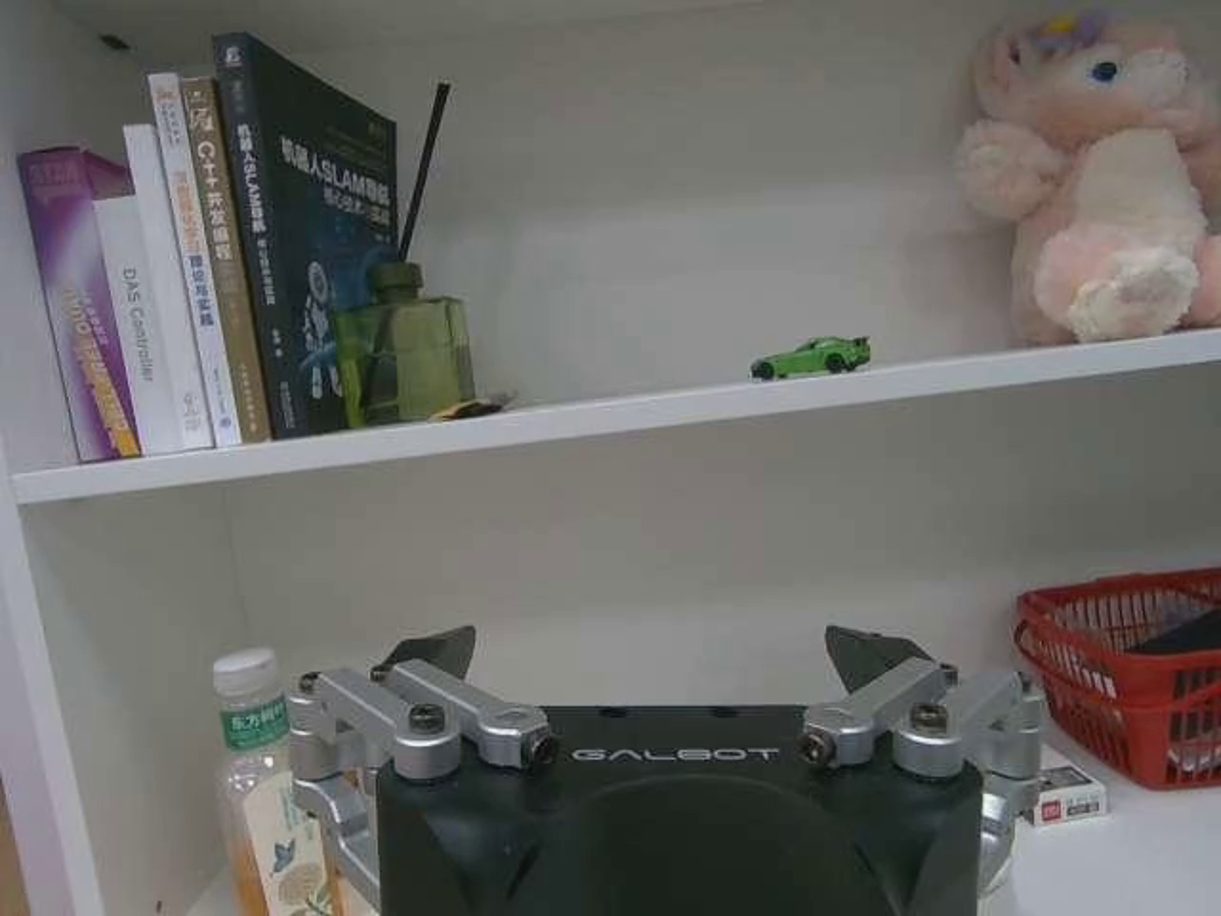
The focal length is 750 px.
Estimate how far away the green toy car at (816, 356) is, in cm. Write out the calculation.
Physical size ≈ 7.8 cm
Edge pixels: (755, 363), (870, 351)
Size in the image = √((870 − 755)² + (363 − 351)²) = 116 px
Depth = focal length × physical size / size in the image = 750 × 7.8 / 116 = 50.4 cm
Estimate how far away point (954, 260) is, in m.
0.679
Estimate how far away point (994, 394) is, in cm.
69.3
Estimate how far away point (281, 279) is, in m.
0.489
